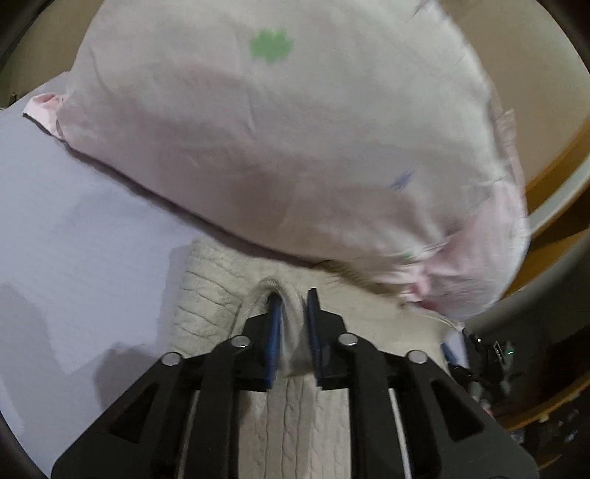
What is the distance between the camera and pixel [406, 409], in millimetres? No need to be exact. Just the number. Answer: 54
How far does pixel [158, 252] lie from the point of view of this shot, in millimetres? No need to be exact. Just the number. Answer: 146
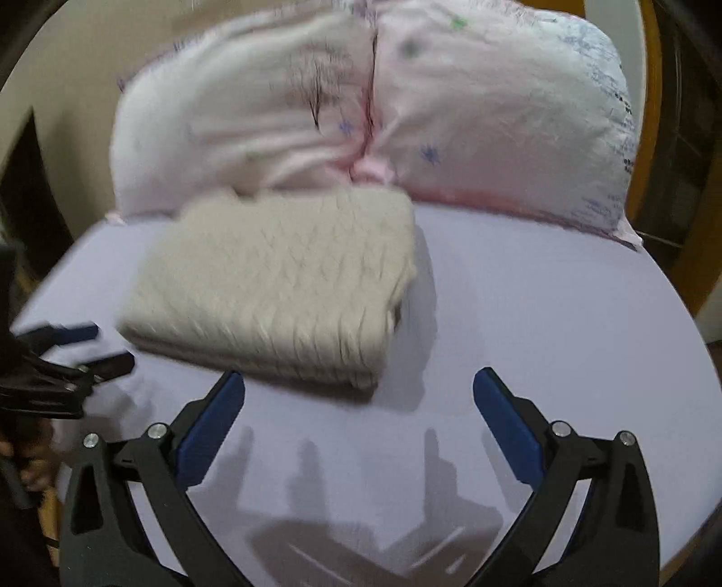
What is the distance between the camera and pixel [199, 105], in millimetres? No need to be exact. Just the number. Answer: 275
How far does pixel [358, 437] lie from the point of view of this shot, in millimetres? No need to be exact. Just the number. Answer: 153
